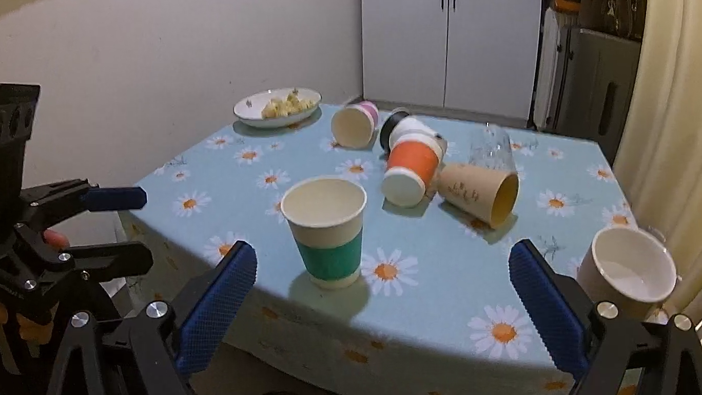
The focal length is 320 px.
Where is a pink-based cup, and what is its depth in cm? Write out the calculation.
Location: (353, 123)
Edge pixels: (355, 103), (355, 149)
Span in the image = 149 - 103 = 46 px
True span: about 8.0 cm
Depth = focal length * true span / span in the image = 320 * 8.0 / 46 = 55.7 cm
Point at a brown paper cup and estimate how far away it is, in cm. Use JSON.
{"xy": [480, 191], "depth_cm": 34.7}
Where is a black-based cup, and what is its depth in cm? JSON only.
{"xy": [395, 130], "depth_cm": 48.6}
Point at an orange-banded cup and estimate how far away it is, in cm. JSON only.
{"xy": [413, 166], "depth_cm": 39.2}
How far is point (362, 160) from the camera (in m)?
0.520
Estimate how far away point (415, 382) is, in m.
0.269
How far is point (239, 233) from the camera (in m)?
0.357
